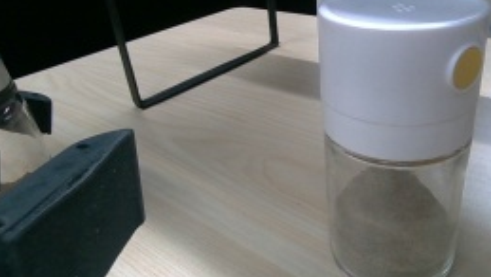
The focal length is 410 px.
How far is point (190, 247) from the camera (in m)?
0.23
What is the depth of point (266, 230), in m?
0.23
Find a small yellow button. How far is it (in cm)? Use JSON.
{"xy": [471, 61], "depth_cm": 13.4}
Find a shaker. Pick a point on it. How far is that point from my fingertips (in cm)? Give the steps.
Where the fingertips would meet: at (333, 138), depth ≈ 11.2 cm
Shaker: at (402, 33), depth ≈ 12.5 cm
Forward = object depth - fingertip depth = 12.5 - 11.2 = 1.3 cm
Right of the fingertips ≈ 2.2 cm
Down from the fingertips ≈ -3.1 cm
Total distance = sqrt(forward^2 + right^2 + down^2) = sqrt(1.3^2 + 2.2^2 + (-3.1)^2) = 4.0 cm
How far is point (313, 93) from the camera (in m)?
0.39
